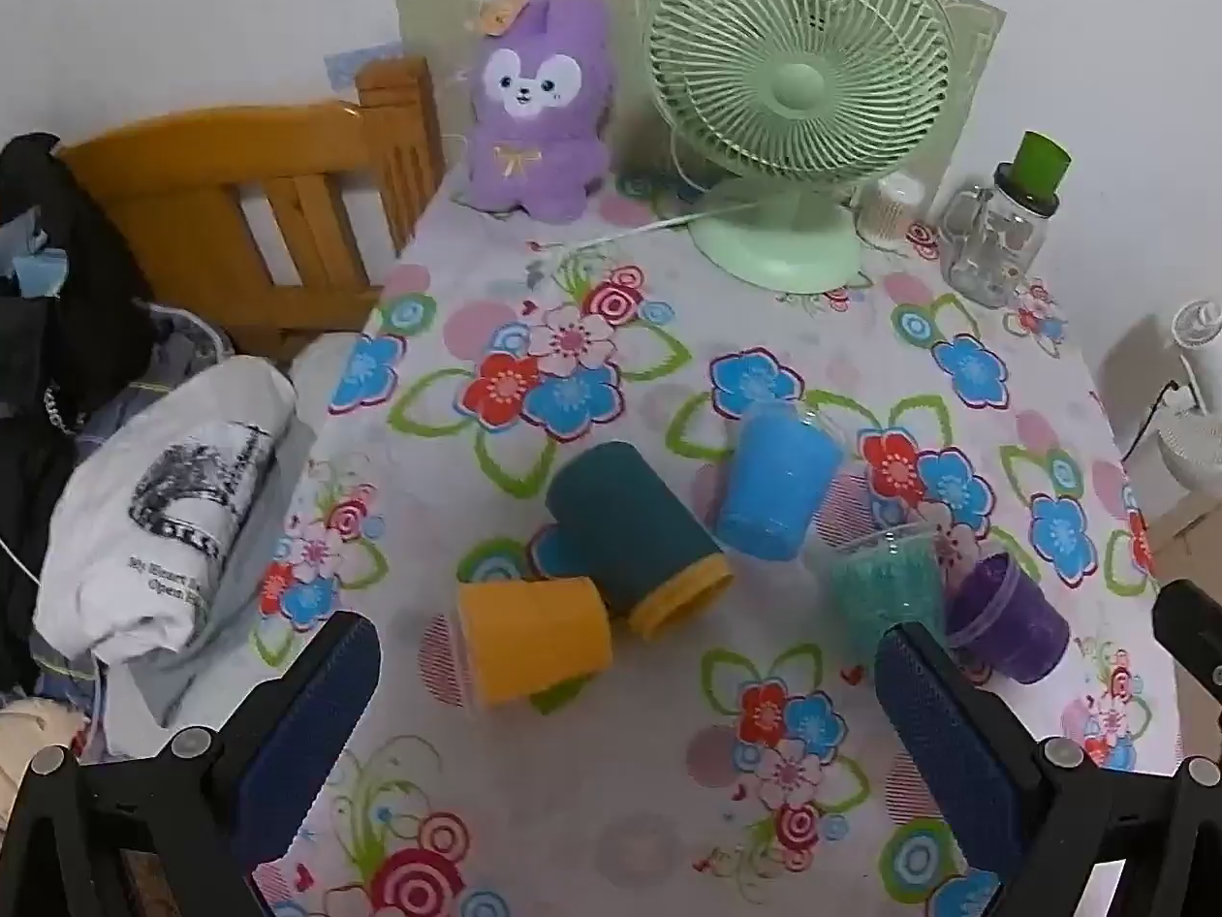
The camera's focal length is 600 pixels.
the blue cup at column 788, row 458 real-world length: 0.091 m
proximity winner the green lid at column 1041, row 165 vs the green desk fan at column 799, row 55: The green desk fan
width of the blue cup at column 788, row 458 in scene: 0.061 m
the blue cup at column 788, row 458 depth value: 0.344 m
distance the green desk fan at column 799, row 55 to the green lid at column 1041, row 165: 0.288 m
